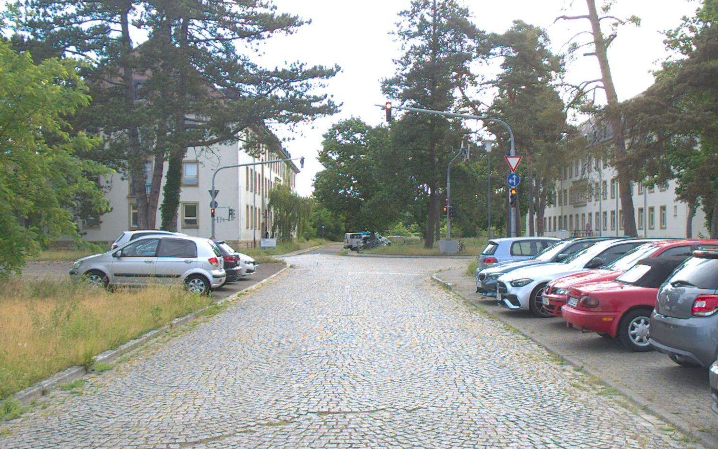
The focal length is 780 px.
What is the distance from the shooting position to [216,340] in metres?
11.6

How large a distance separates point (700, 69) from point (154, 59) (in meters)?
25.2

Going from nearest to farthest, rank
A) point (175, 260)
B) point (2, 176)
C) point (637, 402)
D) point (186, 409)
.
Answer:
point (186, 409)
point (637, 402)
point (2, 176)
point (175, 260)

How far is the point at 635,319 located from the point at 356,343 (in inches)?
151

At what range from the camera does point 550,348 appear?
11017mm

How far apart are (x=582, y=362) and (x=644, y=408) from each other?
252cm

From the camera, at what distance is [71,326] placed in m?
11.1

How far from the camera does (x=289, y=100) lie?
126 ft

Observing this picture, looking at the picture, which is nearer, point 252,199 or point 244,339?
point 244,339

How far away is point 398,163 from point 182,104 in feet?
88.6

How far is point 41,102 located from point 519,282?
11134mm

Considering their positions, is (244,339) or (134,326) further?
(134,326)

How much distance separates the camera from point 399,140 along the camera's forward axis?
61.9 metres

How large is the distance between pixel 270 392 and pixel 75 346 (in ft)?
12.8

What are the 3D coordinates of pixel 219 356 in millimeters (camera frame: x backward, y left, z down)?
(-10050, 1786, 1617)

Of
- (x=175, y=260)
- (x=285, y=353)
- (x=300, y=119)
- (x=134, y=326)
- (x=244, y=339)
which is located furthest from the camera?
(x=300, y=119)

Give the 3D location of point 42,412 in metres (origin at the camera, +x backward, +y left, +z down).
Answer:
(-7.33, 2.93, 1.66)

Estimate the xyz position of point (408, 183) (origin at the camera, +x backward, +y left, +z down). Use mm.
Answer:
(-61925, -3936, -3078)

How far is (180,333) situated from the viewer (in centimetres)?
1293

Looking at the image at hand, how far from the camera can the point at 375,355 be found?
9781 millimetres

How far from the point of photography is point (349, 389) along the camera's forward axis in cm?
772

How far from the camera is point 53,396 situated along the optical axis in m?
7.98

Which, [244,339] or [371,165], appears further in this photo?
[371,165]
